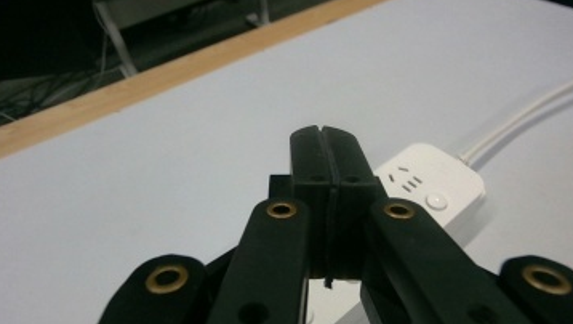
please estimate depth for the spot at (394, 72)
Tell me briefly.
42.3 cm from the camera.

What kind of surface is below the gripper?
It is a plain, pale grey tabletop with a light brown edge.

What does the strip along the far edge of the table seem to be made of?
Wood

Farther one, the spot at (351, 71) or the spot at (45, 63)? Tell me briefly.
Looks like the spot at (45, 63).

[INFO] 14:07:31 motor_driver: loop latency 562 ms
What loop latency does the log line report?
562 ms

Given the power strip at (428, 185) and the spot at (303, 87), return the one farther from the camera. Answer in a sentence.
The spot at (303, 87) is further.

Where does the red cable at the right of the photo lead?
The cable is white, not red; it runs to the power strip.

